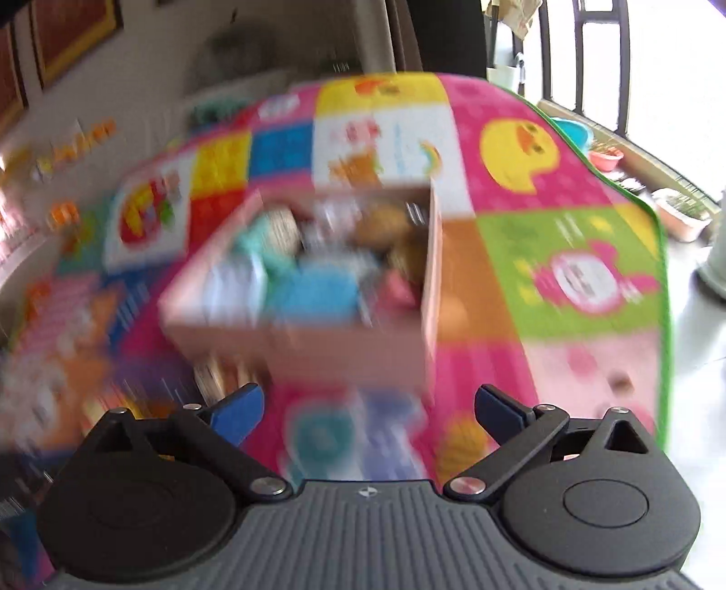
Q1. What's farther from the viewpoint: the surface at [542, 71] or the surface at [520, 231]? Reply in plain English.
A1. The surface at [542, 71] is deeper.

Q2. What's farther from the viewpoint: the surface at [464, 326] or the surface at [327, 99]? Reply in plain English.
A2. The surface at [327, 99] is deeper.

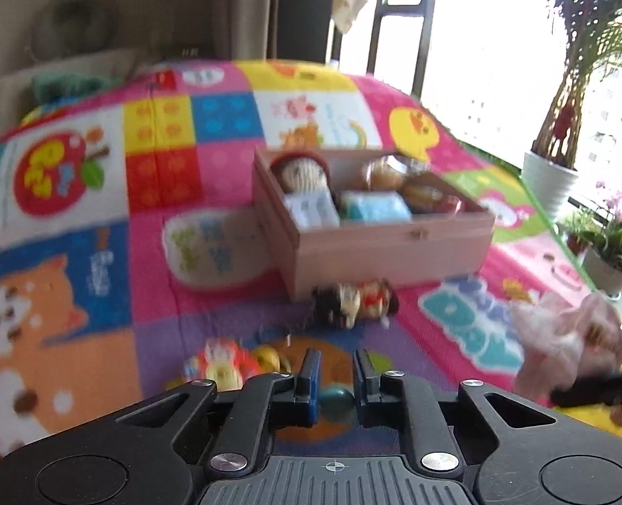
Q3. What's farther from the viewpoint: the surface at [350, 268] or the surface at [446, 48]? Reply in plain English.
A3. The surface at [446, 48] is deeper.

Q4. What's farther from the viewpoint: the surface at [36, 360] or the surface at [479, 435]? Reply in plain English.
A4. The surface at [36, 360] is deeper.

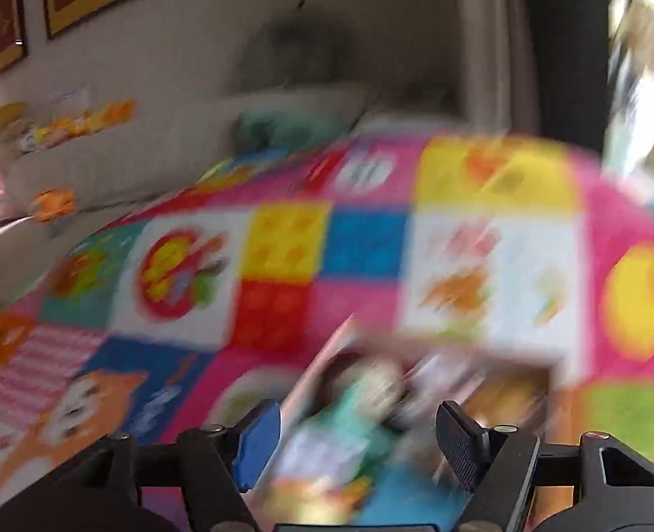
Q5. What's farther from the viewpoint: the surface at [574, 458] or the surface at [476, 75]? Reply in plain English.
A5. The surface at [476, 75] is deeper.

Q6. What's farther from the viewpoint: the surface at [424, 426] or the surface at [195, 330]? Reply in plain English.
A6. The surface at [195, 330] is deeper.

